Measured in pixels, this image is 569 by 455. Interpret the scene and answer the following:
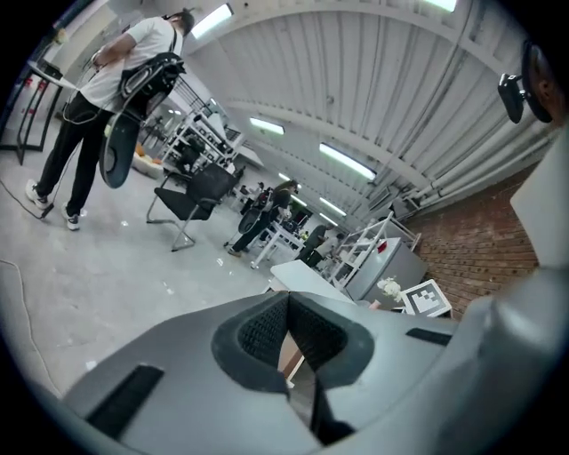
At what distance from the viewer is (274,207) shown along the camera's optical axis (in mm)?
2086

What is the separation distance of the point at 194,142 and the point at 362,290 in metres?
4.601

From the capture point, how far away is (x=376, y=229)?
7.630 feet

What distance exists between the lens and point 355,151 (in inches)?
92.79

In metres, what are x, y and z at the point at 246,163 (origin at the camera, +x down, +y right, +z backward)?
(-2.776, -1.759, -5.498)

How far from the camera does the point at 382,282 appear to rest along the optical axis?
692 mm

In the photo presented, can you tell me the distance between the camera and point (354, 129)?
1896 millimetres

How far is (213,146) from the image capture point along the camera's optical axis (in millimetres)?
3397

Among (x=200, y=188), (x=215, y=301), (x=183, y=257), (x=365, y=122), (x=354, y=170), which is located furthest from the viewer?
(x=354, y=170)

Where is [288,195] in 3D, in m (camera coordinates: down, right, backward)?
(-0.488, 0.029, -2.092)

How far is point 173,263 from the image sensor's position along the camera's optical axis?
980 millimetres

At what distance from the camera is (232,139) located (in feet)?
23.237

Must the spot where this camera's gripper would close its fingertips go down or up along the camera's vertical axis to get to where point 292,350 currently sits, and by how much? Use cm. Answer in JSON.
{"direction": "down", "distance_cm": 49.1}

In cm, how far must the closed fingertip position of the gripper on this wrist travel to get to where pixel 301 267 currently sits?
78.3

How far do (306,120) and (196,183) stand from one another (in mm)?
2329

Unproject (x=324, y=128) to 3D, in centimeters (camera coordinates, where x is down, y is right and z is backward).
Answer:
(-182.5, 69.7, -214.9)

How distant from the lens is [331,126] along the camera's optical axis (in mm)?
2080

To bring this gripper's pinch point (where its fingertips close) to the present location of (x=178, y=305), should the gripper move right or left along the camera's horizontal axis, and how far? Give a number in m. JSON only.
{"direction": "left", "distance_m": 0.752}

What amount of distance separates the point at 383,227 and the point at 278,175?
14.477ft

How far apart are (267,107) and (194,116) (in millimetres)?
1867

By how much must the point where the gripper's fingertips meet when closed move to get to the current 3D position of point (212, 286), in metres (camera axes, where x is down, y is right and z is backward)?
(0.518, -0.708, -0.999)

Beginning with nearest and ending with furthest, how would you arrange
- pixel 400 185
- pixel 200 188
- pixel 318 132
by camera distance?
pixel 200 188 < pixel 400 185 < pixel 318 132

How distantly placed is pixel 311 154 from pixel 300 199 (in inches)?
84.15

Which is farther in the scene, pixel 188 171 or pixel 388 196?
pixel 188 171

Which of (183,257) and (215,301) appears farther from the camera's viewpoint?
(183,257)

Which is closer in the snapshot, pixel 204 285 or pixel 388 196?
pixel 204 285

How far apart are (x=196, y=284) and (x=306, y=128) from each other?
11.216 ft
